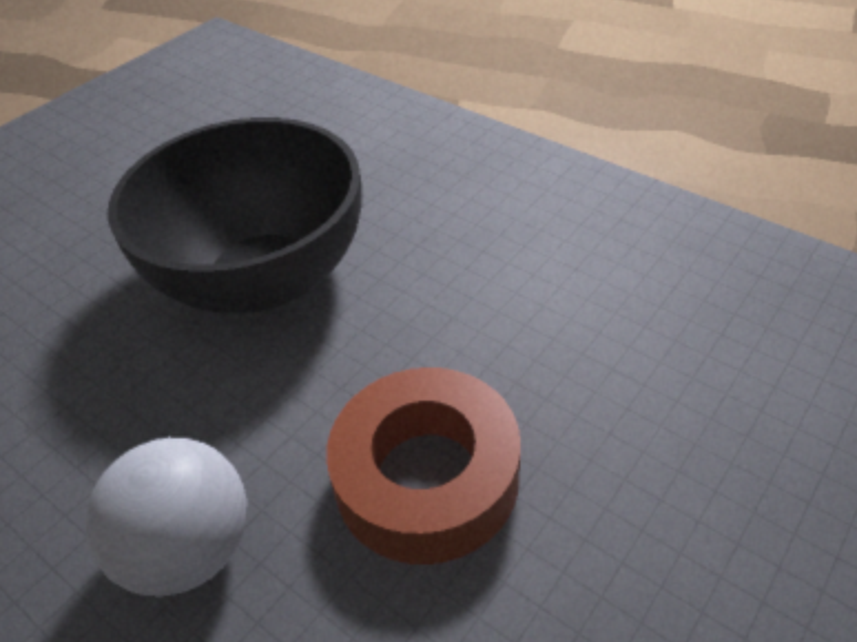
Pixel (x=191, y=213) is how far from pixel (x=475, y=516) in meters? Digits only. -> 0.18
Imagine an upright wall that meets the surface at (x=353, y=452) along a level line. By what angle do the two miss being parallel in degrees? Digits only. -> 90
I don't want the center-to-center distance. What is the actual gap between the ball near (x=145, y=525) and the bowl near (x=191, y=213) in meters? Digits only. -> 0.05
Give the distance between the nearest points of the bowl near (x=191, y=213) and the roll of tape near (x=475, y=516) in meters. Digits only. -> 0.05
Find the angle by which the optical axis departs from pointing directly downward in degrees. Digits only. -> 43
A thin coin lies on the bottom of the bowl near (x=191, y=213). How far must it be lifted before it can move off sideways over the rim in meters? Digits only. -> 0.04
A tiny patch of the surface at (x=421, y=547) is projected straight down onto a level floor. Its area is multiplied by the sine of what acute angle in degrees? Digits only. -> 0
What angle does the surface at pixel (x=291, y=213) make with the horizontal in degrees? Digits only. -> 42
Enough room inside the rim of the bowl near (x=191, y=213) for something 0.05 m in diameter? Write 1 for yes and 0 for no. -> 1
